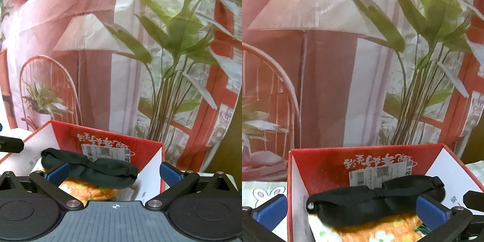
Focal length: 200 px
Which is further off, the large printed backdrop at (307,62) or the point at (338,102)?
=> The point at (338,102).
Which is further off, the point at (415,164) or the point at (448,88)?
=> The point at (448,88).
Which is further off, the point at (421,60) or the point at (388,150)?
=> The point at (421,60).
Which is further off, the point at (379,182) or the point at (274,240)?
=> The point at (379,182).
Report the point-to-point distance between the large printed backdrop at (307,62) and the point at (448,88). Use cm.
=> ~35.1 cm.
Distance of the point at (415,164) relative to the point at (379,182) (cm)?
=> ~8.2 cm.
The point at (274,240) to the point at (388,150), how far (cm)?
=> ~30.0 cm.
